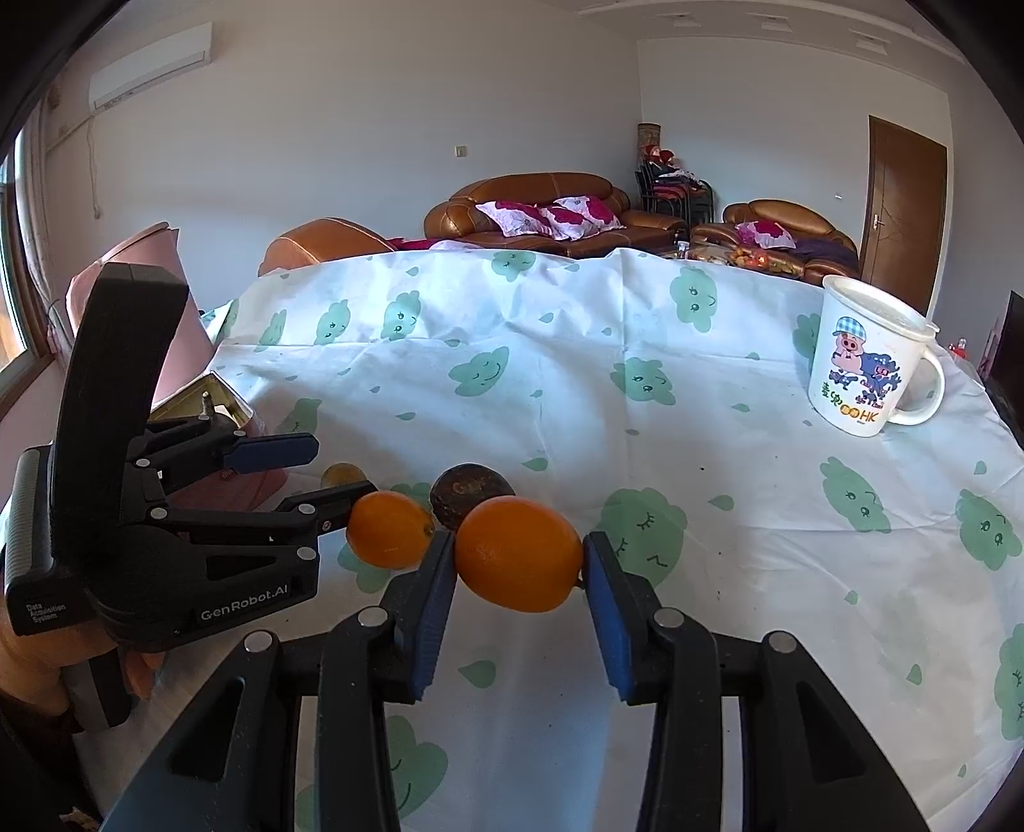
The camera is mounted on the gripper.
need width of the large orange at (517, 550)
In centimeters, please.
Just about 3.8 centimeters.
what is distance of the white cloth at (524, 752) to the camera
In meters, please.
Looks like 0.103 meters.
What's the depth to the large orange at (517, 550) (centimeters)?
10.5 centimeters, roughly.
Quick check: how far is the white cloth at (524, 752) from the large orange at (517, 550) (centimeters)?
I get 7.6 centimeters.
